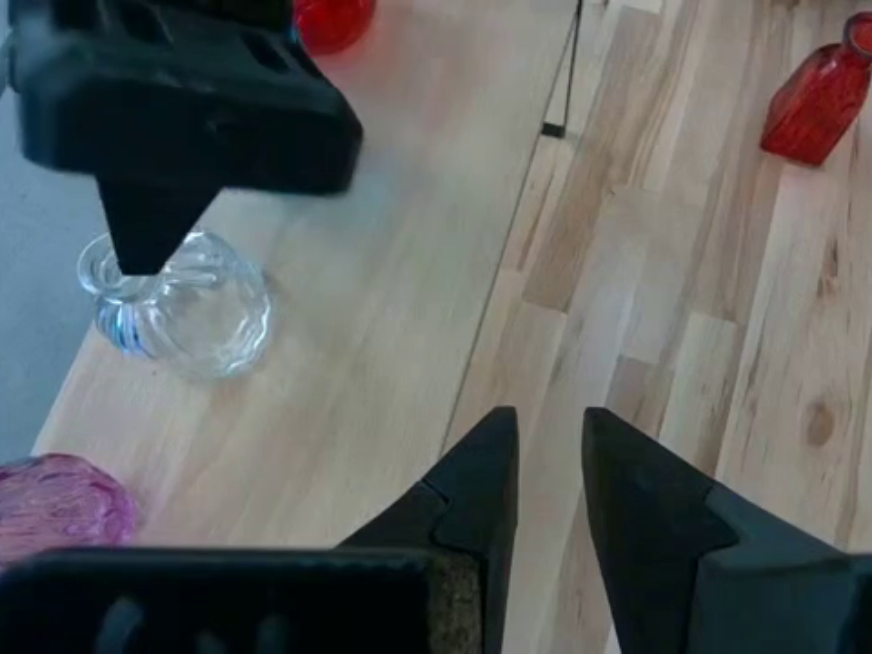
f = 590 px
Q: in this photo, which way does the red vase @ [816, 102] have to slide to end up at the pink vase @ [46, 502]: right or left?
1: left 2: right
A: 1
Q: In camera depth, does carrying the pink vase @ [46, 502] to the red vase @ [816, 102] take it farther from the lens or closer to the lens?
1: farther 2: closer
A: 1
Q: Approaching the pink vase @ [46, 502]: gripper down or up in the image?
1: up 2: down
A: 2
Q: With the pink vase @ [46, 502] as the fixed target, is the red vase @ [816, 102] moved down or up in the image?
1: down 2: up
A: 1
